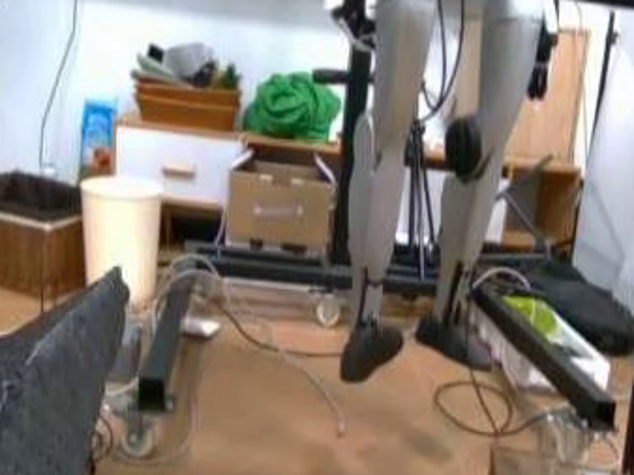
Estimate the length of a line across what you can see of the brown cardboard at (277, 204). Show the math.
Physical size ≈ 35.1 cm
Opposite edges: (230, 199), (328, 210)
Apparent size = √((328 - 230)² + (210 - 199)²) = 99 px
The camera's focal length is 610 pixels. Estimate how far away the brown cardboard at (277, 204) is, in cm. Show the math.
Distance = focal length · physical size / apparent size = 610 · 35.1 / 99 = 216.3 cm
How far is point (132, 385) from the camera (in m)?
1.489
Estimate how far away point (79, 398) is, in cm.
10.1
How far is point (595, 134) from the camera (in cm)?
238.4
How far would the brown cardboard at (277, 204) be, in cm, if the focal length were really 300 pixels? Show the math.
Distance = focal length · physical size / apparent size = 300 · 35.1 / 99 = 106.4 cm
